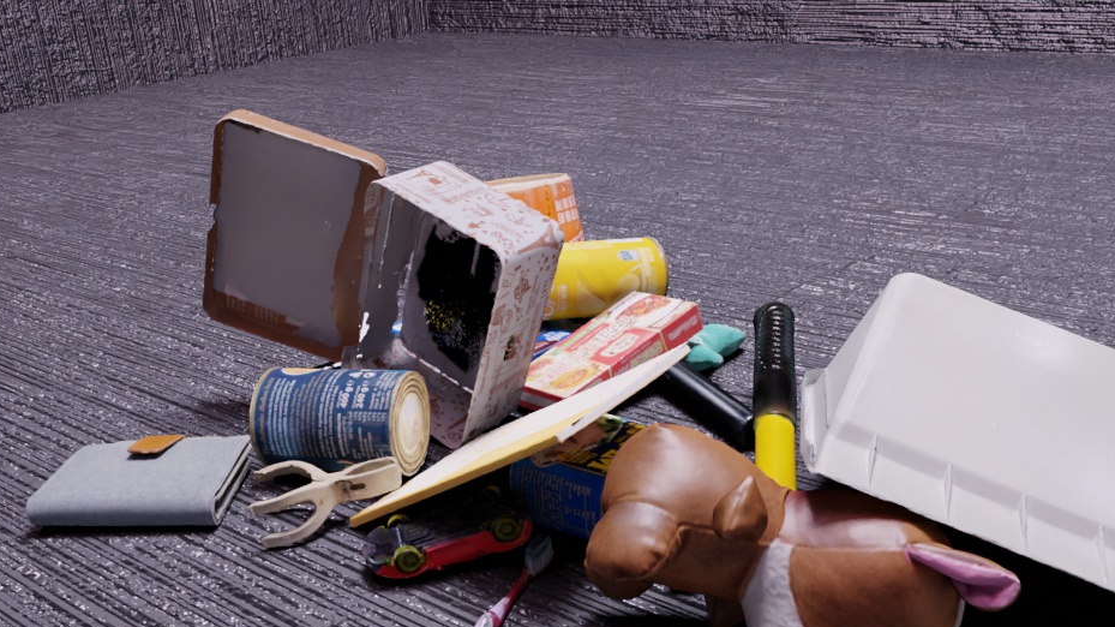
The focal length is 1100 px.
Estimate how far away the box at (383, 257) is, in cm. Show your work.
Opposite edges: (210, 177), (531, 353)
True size ~ 27.8 cm
Size in pixels = sqrt((531 - 210)**2 + (353 - 177)**2) = 366 px
Distance from the camera = focal length * true size / size in pixels = 1100 * 27.8 / 366 = 83.6 cm
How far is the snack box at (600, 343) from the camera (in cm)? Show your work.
Opposite edges: (522, 388), (697, 304)
True size ~ 15.6 cm
Size in pixels = sqrt((697 - 522)**2 + (388 - 304)**2) = 194 px
Distance from the camera = focal length * true size / size in pixels = 1100 * 15.6 / 194 = 88.5 cm
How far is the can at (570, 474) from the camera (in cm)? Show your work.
Opposite edges: (607, 414), (551, 530)
True size ~ 8.4 cm
Size in pixels = sqrt((607 - 551)**2 + (530 - 414)**2) = 129 px
Distance from the camera = focal length * true size / size in pixels = 1100 * 8.4 / 129 = 71.6 cm
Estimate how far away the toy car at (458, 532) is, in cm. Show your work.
Opposite edges: (365, 565), (530, 519)
True size ~ 10.7 cm
Size in pixels = sqrt((530 - 365)**2 + (565 - 519)**2) = 171 px
Distance from the camera = focal length * true size / size in pixels = 1100 * 10.7 / 171 = 68.8 cm
